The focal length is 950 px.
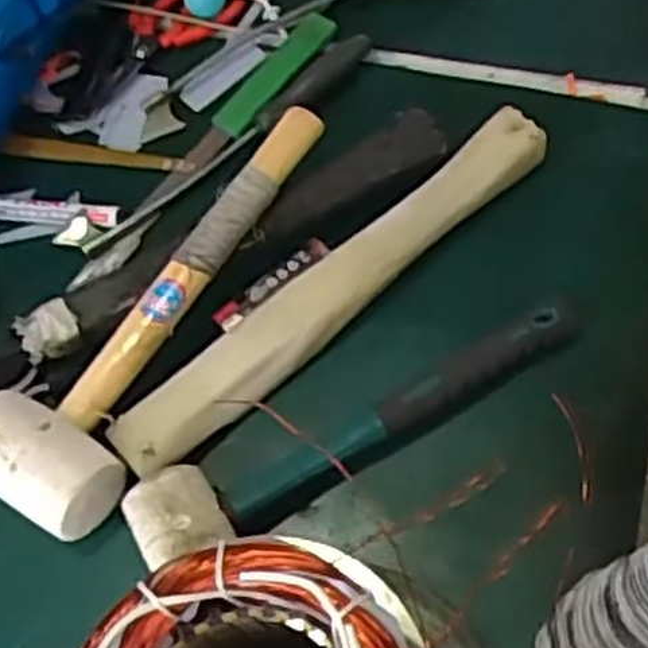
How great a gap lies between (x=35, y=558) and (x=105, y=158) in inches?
10.93

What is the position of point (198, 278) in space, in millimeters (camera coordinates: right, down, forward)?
(-75, -28, 596)

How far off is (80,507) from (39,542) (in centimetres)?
3.9

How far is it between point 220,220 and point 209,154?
0.358 ft

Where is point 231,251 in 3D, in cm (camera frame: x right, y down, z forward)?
(-5.6, -4.5, 60.2)

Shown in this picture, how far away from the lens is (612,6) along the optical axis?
723 millimetres

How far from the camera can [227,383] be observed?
0.585 meters

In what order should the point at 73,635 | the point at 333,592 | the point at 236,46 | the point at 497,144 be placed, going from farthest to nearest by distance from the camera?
the point at 236,46, the point at 497,144, the point at 73,635, the point at 333,592

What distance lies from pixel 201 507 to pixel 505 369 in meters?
0.193

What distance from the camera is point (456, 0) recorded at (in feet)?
2.391

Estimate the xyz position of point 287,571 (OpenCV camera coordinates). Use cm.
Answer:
(-1.3, 9.6, 37.8)

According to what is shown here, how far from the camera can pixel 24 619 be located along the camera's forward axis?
557 mm

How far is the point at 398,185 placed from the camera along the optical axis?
0.625 metres

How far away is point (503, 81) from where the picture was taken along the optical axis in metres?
0.674

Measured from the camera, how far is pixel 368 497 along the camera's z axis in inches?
22.31

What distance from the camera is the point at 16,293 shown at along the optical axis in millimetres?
671

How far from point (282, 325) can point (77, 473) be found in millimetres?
142

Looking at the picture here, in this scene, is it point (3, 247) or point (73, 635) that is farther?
point (3, 247)

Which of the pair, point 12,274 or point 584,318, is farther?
point 12,274

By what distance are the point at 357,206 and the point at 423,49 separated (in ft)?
0.551

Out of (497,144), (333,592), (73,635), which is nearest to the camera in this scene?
(333,592)

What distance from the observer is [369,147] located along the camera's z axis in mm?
634

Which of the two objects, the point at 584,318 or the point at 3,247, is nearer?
the point at 584,318
